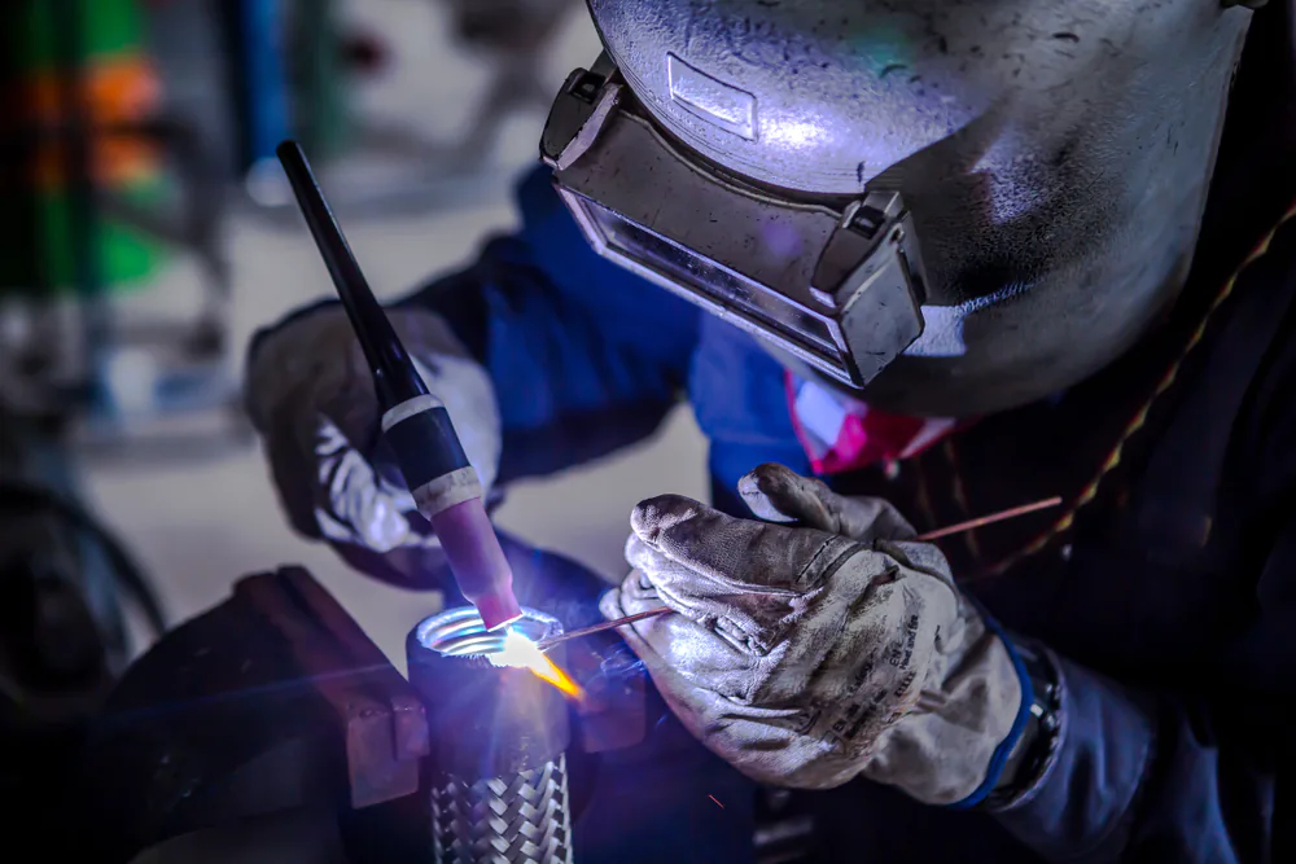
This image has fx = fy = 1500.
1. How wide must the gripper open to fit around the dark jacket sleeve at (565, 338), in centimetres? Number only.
15.6
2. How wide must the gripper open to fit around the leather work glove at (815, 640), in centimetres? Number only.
12.6
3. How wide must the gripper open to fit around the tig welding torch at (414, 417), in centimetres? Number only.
2.8
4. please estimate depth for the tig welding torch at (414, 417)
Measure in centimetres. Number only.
63.3
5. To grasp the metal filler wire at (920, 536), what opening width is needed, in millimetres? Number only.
3
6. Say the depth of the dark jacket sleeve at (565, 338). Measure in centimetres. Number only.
96.9
